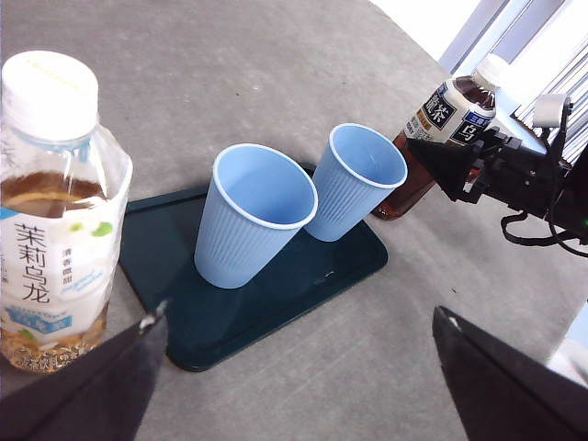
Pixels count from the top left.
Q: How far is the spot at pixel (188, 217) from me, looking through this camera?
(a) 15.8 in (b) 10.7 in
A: a
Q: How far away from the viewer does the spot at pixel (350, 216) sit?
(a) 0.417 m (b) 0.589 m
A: a
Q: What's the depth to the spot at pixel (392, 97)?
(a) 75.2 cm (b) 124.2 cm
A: a
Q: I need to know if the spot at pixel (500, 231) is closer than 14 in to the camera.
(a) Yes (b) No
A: b
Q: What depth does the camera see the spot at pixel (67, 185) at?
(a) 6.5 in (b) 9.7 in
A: a
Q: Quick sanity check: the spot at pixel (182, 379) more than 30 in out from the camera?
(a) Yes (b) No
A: b
